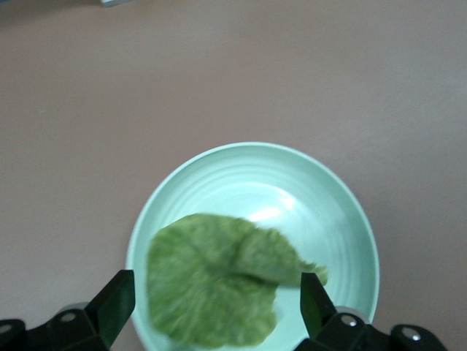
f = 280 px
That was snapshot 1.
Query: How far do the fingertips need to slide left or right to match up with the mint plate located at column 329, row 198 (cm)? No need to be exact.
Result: Right: 9 cm
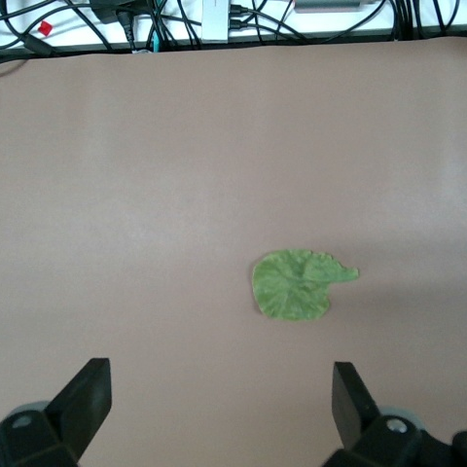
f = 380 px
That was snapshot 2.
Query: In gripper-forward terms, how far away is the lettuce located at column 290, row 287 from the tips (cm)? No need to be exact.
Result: ~38 cm
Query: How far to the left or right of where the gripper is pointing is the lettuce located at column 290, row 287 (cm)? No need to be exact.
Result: Right: 7 cm
